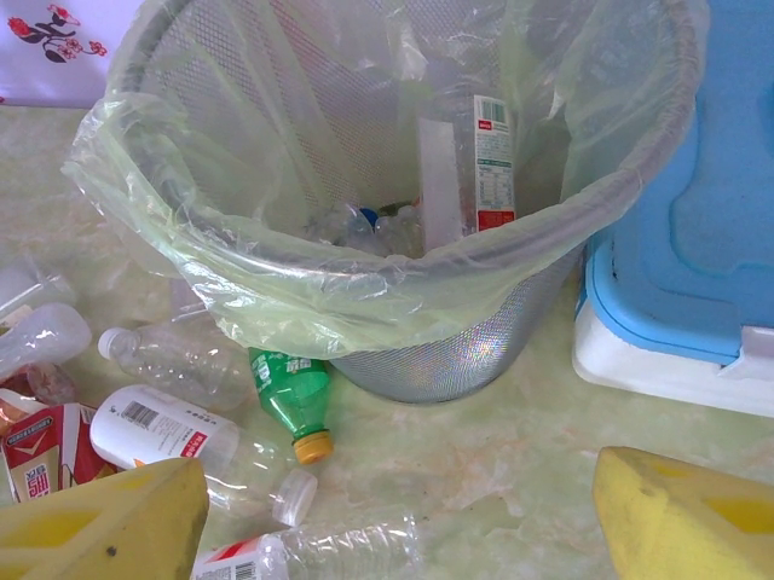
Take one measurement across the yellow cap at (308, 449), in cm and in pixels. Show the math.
True size ~ 2.8 cm
Edge pixels: (297, 453), (331, 442)
Size in pixels = sqrt((331 - 297)**2 + (453 - 442)**2) = 36 px
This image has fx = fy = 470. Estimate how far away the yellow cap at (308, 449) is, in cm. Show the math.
Distance = focal length * true size / size in pixels = 470 * 2.8 / 36 = 36.6 cm
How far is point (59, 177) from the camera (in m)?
0.599
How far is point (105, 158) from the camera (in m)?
0.196
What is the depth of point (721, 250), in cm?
26.1
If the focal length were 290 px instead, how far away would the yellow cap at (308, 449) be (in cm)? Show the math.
Distance = focal length * true size / size in pixels = 290 * 2.8 / 36 = 22.6 cm
